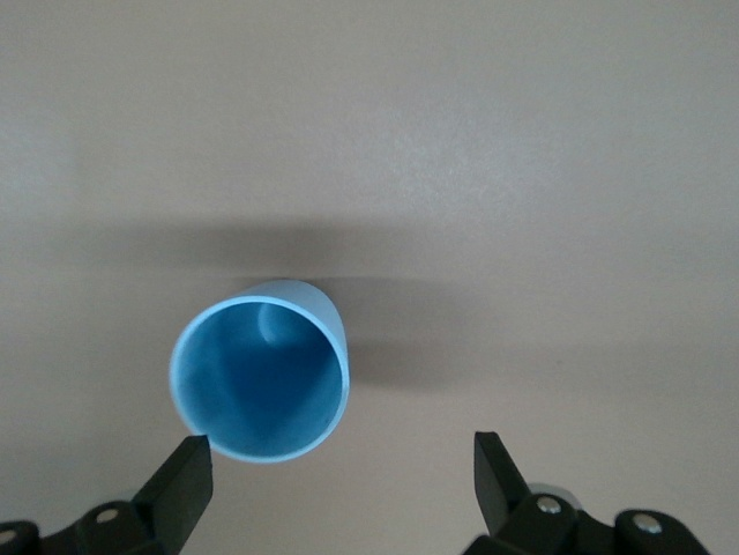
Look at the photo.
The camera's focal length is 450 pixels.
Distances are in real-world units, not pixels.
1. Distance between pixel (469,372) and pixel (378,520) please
13.3 cm.
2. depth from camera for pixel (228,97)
27.6 cm.
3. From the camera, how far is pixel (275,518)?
33.0 cm.
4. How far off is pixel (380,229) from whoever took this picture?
29.1 cm.
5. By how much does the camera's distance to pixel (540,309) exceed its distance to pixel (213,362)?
6.0 cm.
